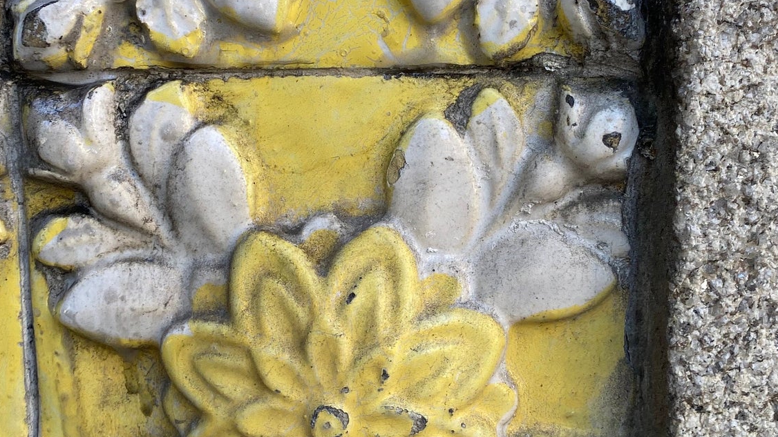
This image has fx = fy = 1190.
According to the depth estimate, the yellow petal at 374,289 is 0.286m from the camera.
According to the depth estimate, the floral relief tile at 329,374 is 0.285m from the camera.
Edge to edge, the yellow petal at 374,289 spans 0.023m.
